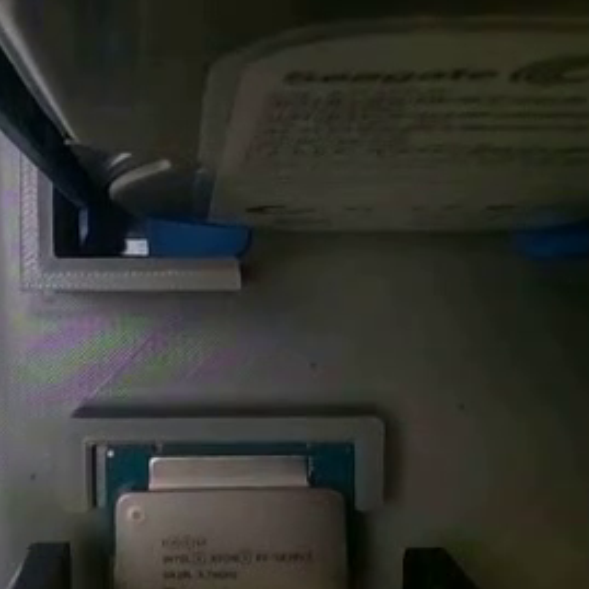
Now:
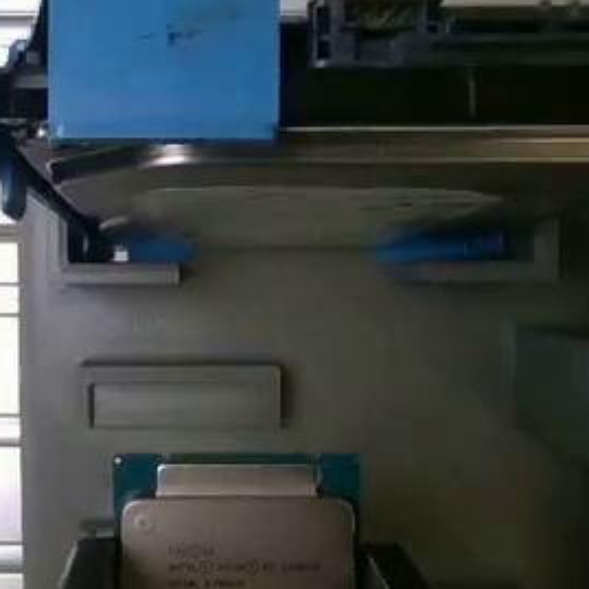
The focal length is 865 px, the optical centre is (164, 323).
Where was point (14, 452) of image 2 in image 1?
out of view
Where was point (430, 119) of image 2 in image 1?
moved
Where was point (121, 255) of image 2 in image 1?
[138, 245]
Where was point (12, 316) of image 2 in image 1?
out of view
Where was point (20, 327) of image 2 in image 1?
out of view
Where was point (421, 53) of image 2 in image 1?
moved
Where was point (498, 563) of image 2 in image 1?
out of view
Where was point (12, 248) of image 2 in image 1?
out of view
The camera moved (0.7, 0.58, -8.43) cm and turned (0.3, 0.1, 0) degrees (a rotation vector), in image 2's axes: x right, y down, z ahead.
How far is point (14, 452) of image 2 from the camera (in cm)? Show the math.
In image 1: out of view, so can't triangulate
Estimated depth: about 25.9 cm
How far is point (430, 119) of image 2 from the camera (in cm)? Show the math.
In image 1: it moved, so can't triangulate
Estimated depth: about 9.9 cm
